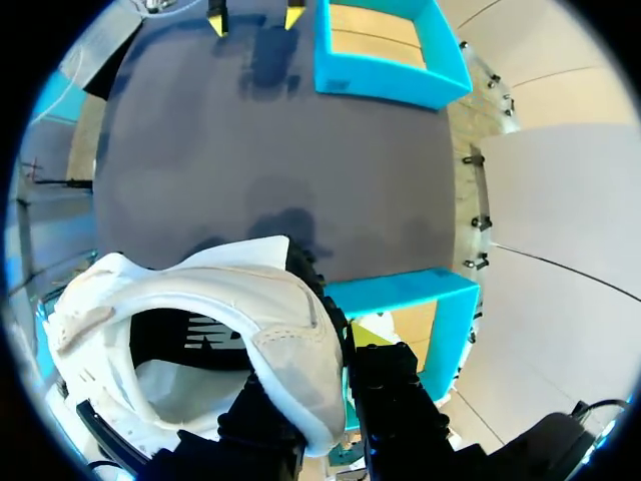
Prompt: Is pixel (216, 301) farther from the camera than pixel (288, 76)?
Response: No.

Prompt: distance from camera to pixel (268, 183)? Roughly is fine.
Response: About 376 millimeters.

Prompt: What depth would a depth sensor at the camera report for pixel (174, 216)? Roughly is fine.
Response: About 346 millimeters.

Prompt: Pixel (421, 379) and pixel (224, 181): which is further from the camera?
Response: Pixel (421, 379).

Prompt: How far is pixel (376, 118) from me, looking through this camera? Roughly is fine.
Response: About 386 millimeters.

